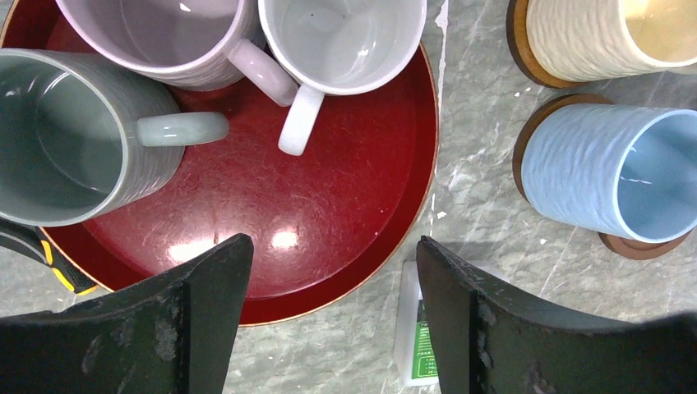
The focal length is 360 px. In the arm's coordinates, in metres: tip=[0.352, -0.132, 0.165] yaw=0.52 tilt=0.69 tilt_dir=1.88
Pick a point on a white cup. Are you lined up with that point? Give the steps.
White cup: pixel (342, 41)
Going straight down, the gripper lands at: (309, 181)
Gap right in the image ≈ 0.024 m
Gap up in the image ≈ 0.108 m
Image right, in the arm's axes = (cos(yaw), sin(yaw)) = (cos(0.52), sin(0.52)) = (0.868, 0.497)
Image up, in the arm's axes = (-sin(yaw), cos(yaw)) = (-0.497, 0.868)
Move = gap right × image right + gap up × image up = 0.024 × (0.868, 0.497) + 0.108 × (-0.497, 0.868) = (-0.033, 0.106) m
New position = tip + move = (0.352, -0.132) + (-0.033, 0.106) = (0.319, -0.026) m
Distance to move = √((-0.033)² + 0.106²) = 0.111 m
Lined up (within 0.02 m)? 0.111 ≥ 0.02, so no
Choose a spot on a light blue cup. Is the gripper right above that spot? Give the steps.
Light blue cup: pixel (608, 171)
Going straight down, the gripper lands at: (309, 181)
Gap right in the image ≈ 0.186 m
Gap up in the image ≈ 0.020 m
Image right, in the arm's axes = (cos(yaw), sin(yaw)) = (cos(0.52), sin(0.52)) = (0.868, 0.497)
Image up, in the arm's axes = (-sin(yaw), cos(yaw)) = (-0.497, 0.868)
Move = gap right × image right + gap up × image up = 0.186 × (0.868, 0.497) + 0.020 × (-0.497, 0.868) = (0.152, 0.110) m
New position = tip + move = (0.352, -0.132) + (0.152, 0.110) = (0.504, -0.022) m
Distance to move = √(0.152² + 0.110²) = 0.188 m
Lined up (within 0.02 m)? 0.188 ≥ 0.02, so no
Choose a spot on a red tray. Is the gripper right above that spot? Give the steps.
Red tray: pixel (325, 205)
Going straight down, the gripper lands at: (309, 181)
Gap right in the image ≈ 0.014 m
Gap up in the image ≈ -0.020 m
Image right, in the arm's axes = (cos(yaw), sin(yaw)) = (cos(0.52), sin(0.52)) = (0.868, 0.497)
Image up, in the arm's axes = (-sin(yaw), cos(yaw)) = (-0.497, 0.868)
Move = gap right × image right + gap up × image up = 0.014 × (0.868, 0.497) + (-0.020) × (-0.497, 0.868) = (0.022, -0.010) m
New position = tip + move = (0.352, -0.132) + (0.022, -0.010) = (0.374, -0.142) m
Distance to move = √(0.022² + (-0.010)²) = 0.024 m
Lined up (within 0.02 m)? 0.024 ≥ 0.02, so no
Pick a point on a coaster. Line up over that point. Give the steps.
Coaster: pixel (632, 249)
Going straight down, the gripper lands at: (309, 181)
Gap right in the image ≈ 0.320 m
Gap up in the image ≈ -0.071 m
Image right, in the arm's axes = (cos(yaw), sin(yaw)) = (cos(0.52), sin(0.52)) = (0.868, 0.497)
Image up, in the arm's axes = (-sin(yaw), cos(yaw)) = (-0.497, 0.868)
Move = gap right × image right + gap up × image up = 0.320 × (0.868, 0.497) + (-0.071) × (-0.497, 0.868) = (0.313, 0.097) m
New position = tip + move = (0.352, -0.132) + (0.313, 0.097) = (0.665, -0.035) m
Distance to move = √(0.313² + 0.097²) = 0.328 m
Lined up before the move (within 0.02 m)? 0.328 ≥ 0.02, so no
